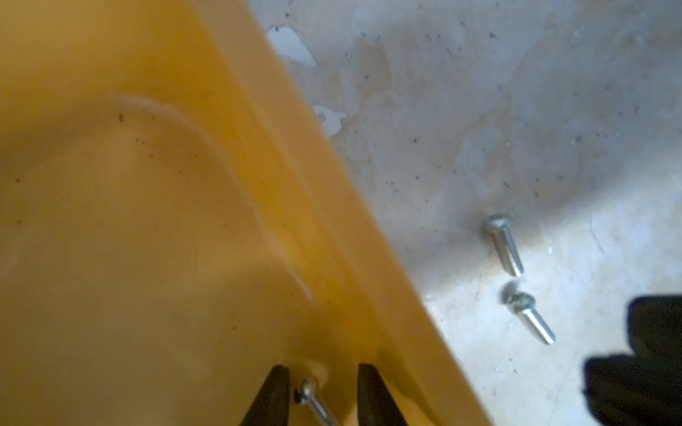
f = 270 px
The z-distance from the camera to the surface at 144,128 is 9.0 cm.
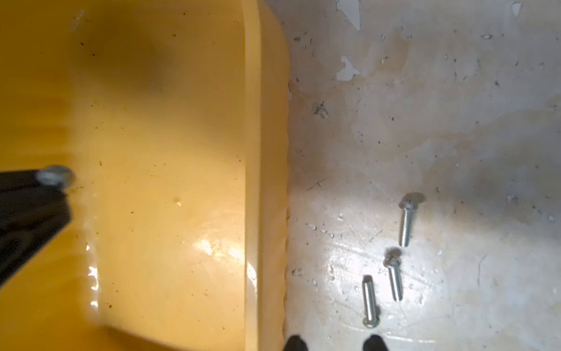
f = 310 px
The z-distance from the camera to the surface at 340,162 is 16.4 cm.
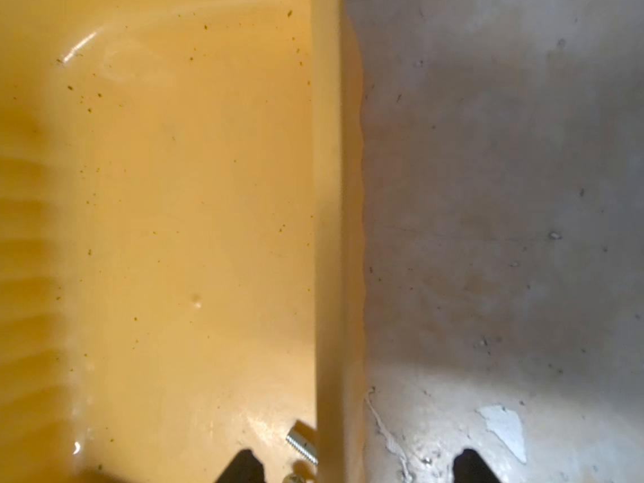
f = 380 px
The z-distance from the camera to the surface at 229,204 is 15.2 cm.
